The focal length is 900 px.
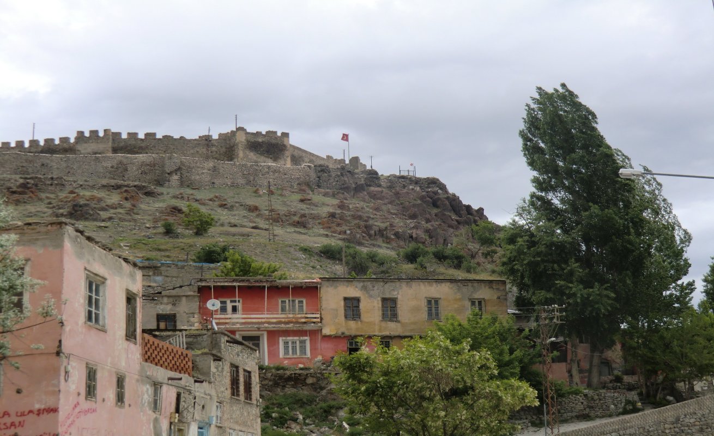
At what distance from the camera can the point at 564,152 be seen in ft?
162

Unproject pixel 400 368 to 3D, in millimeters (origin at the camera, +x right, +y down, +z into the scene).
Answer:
(1440, 4945, 29609)

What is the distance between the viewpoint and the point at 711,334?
4347 cm

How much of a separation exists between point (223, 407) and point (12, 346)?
32.0 feet

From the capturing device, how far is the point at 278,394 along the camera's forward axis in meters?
40.2

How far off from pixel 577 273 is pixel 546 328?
6977 mm

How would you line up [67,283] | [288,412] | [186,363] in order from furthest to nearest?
[288,412]
[186,363]
[67,283]

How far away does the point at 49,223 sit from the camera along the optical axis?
58.9ft

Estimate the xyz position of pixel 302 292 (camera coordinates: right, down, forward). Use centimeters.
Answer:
(-277, 379, 4566)

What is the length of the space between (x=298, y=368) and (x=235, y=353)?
47.2 feet

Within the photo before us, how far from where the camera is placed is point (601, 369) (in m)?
52.6

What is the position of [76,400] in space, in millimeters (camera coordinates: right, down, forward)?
(-5575, 3618, 17906)

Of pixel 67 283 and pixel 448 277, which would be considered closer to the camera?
pixel 67 283

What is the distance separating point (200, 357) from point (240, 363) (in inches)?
113

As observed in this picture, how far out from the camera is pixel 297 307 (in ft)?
149

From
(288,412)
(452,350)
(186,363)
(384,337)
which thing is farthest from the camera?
(384,337)

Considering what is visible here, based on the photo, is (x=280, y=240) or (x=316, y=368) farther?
(x=280, y=240)

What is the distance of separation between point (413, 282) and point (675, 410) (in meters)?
15.6

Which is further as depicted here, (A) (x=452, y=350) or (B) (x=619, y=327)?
(B) (x=619, y=327)

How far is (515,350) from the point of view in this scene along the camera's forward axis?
1684 inches

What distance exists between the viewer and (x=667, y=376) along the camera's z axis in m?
43.4

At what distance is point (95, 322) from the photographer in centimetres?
1930

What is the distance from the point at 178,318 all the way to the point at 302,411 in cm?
856
